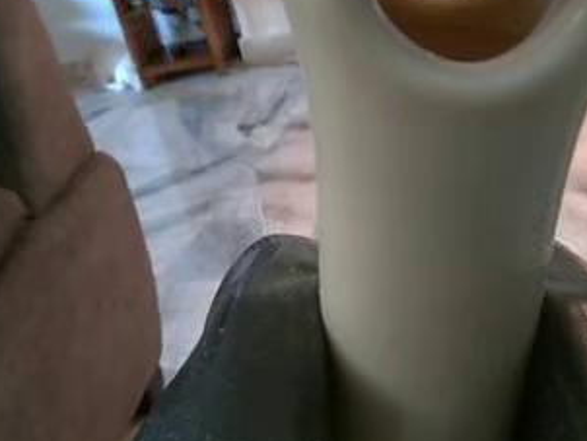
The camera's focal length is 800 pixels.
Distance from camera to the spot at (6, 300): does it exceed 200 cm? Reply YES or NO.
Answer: NO
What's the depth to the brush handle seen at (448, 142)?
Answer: ~5.8 cm
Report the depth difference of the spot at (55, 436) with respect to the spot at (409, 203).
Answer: ~90.8 cm
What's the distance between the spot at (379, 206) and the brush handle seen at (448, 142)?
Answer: ~0.8 cm
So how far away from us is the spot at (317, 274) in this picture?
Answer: ~7.9 cm
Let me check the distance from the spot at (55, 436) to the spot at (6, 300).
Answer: ~18.1 cm
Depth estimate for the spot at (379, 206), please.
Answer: ~6.3 cm
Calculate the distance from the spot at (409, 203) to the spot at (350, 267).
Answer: ~0.9 cm
